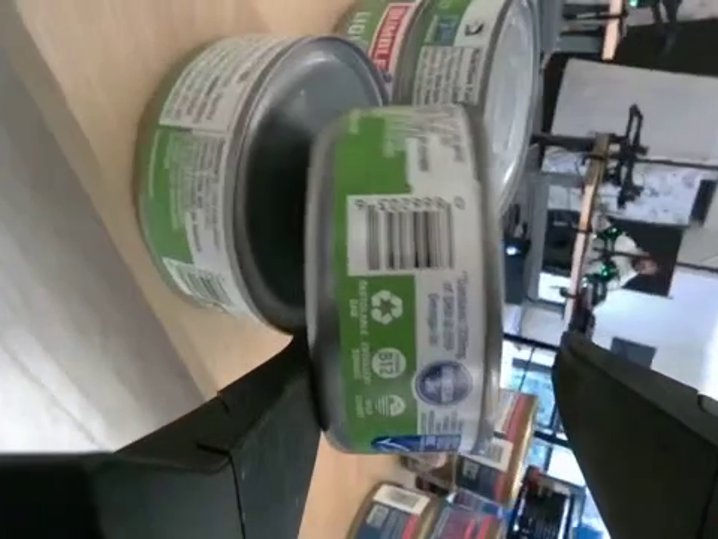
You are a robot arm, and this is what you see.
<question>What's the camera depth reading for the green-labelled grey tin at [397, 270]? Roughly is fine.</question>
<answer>8 cm</answer>
